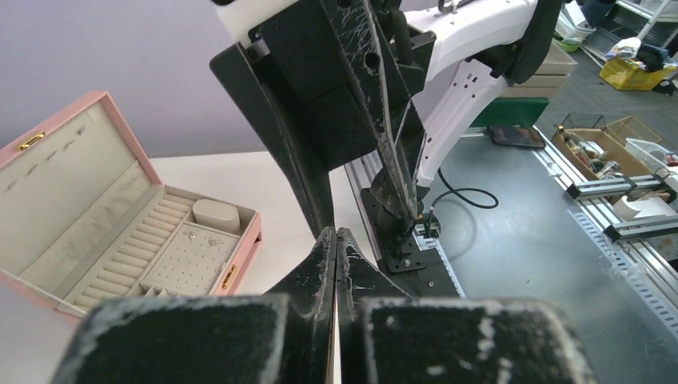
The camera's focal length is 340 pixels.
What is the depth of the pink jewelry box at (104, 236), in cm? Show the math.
Real size ≈ 22.7 cm
Endpoints: (50, 305), (155, 173)
Apparent size = √((155 - 50)² + (305 - 173)²) = 169 px
Distance from the camera = focal length · real size / apparent size = 340 · 22.7 / 169 = 45.7 cm
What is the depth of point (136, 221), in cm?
51.4
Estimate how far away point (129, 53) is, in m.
0.62
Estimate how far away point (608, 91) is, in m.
3.04
